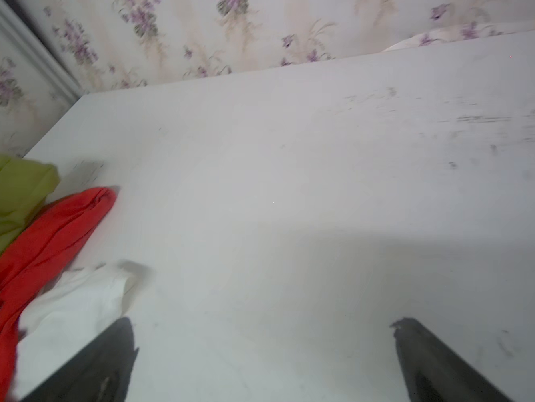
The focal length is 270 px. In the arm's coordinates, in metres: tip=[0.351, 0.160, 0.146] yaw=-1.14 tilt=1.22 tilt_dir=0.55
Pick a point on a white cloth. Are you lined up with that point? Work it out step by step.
White cloth: at (72, 312)
Spot straight below the gripper: (322, 384)
Error right in the image ≈ -0.241 m
Error up in the image ≈ 0.065 m
Image right, in the arm's axes = (cos(yaw), sin(yaw)) = (cos(-1.14), sin(-1.14)) = (0.418, -0.909)
Image up, in the arm's axes = (-sin(yaw), cos(yaw)) = (0.909, 0.418)
Move = error right × image right + error up × image up = -0.241 × (0.418, -0.909) + 0.065 × (0.909, 0.418) = (-0.042, 0.246) m
Target = tip + move = (0.351, 0.160) + (-0.042, 0.246) = (0.309, 0.406) m
Distance to move = √((-0.042)² + 0.246²) = 0.250 m
Lined up (within 0.02 m)? 0.250 ≥ 0.02, so no
